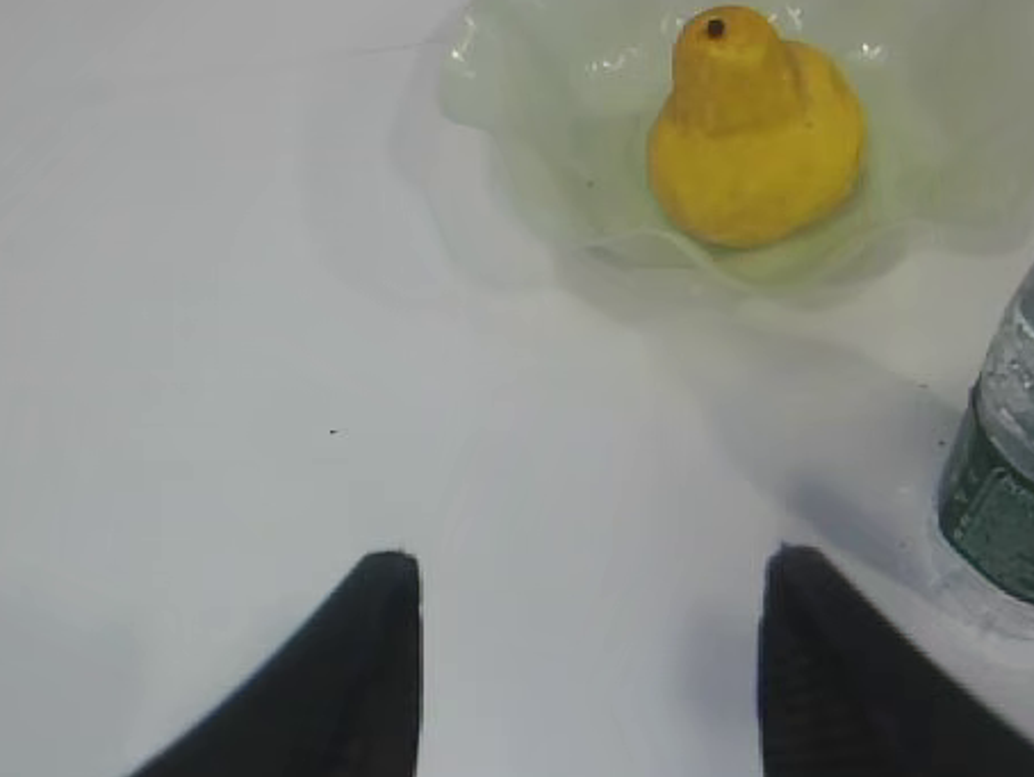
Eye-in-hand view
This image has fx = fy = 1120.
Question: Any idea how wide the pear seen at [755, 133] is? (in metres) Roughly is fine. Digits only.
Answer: 0.07

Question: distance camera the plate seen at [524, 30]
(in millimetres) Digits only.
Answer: 432

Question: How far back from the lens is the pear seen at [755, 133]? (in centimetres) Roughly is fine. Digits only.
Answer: 36

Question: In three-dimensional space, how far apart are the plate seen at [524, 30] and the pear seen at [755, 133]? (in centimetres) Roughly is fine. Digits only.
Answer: 12

